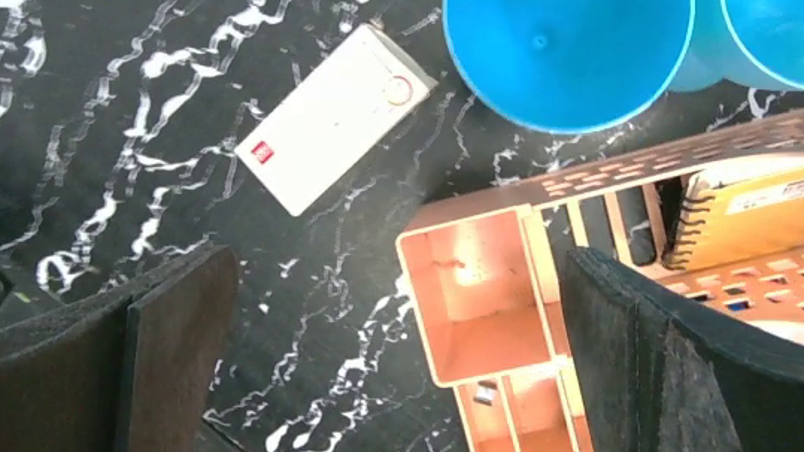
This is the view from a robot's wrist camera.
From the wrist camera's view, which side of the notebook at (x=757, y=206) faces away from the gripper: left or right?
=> right
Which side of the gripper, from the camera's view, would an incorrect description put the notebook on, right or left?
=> left
